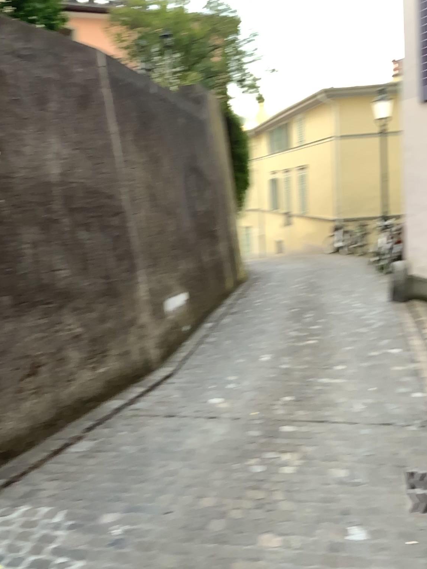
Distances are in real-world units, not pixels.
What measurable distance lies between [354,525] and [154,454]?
131 centimetres

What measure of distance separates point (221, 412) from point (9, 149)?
7.36 feet

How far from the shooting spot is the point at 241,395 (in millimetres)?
4617

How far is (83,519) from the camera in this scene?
2880 mm

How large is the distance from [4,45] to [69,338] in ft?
6.49

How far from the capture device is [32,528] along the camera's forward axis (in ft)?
9.27

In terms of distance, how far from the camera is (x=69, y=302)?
14.1 feet

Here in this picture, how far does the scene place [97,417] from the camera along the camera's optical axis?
4.22 metres

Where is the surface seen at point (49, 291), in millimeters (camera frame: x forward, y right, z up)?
(4090, -1096, -43)

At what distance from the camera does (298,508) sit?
2.89 metres

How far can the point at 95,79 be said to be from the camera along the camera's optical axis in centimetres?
489

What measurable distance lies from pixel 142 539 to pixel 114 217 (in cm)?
290

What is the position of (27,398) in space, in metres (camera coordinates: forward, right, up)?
(3.78, -1.15, -0.70)

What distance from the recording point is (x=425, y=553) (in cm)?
249

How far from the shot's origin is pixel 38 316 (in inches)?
155

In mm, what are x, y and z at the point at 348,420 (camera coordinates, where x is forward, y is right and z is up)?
(3984, 892, -897)
